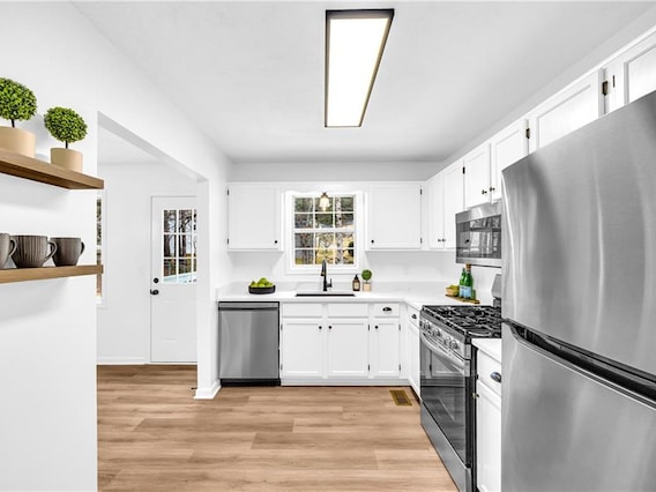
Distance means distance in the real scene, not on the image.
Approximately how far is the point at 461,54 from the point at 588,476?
204 centimetres

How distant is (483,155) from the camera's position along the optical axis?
9.00 feet

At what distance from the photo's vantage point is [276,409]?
11.0 feet

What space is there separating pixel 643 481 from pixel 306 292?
377 cm

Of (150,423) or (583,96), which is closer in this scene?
(583,96)

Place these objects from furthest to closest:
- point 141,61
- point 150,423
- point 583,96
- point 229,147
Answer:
point 229,147 → point 150,423 → point 141,61 → point 583,96

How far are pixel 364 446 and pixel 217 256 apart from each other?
2.32 meters

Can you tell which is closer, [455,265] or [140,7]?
[140,7]

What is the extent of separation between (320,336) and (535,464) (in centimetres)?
297

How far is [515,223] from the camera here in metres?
1.20

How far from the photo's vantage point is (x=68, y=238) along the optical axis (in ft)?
4.75

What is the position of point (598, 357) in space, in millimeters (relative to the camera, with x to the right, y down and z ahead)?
(595, 245, 851)

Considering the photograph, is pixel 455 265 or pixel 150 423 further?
pixel 455 265

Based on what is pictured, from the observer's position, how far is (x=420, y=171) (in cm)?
473

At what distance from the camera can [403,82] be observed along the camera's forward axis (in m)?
2.48

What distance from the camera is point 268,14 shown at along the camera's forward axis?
5.77 ft

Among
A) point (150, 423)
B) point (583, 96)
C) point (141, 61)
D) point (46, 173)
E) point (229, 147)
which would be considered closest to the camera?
point (46, 173)

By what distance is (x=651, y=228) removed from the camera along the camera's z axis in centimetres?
69

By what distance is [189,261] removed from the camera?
187 inches

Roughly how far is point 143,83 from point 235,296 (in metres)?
2.32

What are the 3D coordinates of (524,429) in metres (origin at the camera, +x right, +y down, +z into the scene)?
(0.58, 0.54, 1.13)

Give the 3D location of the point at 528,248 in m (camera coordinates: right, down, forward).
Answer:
(0.58, 0.01, 1.11)

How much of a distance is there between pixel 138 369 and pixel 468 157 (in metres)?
4.31
